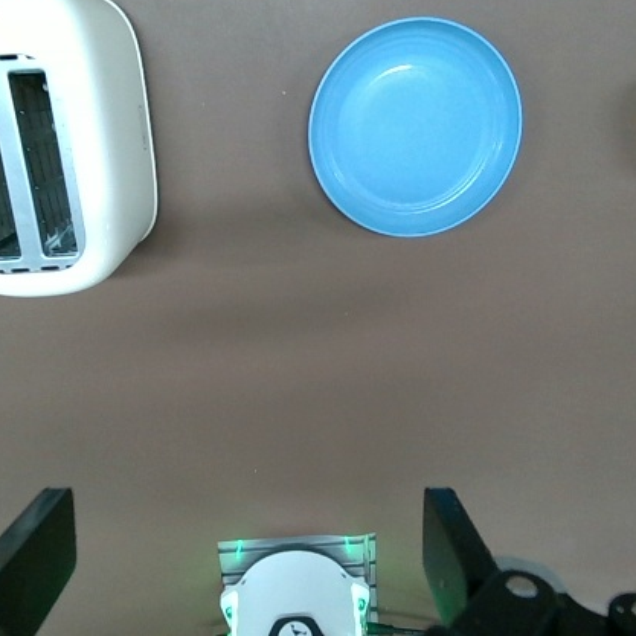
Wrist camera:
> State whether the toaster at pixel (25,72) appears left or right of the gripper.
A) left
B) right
A
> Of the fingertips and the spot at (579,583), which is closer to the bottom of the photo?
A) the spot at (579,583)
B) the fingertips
A
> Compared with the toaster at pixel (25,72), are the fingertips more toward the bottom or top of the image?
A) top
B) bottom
B
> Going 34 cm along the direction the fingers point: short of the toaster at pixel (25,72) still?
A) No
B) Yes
A
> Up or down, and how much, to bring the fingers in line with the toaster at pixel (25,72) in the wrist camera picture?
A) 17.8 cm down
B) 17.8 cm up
B
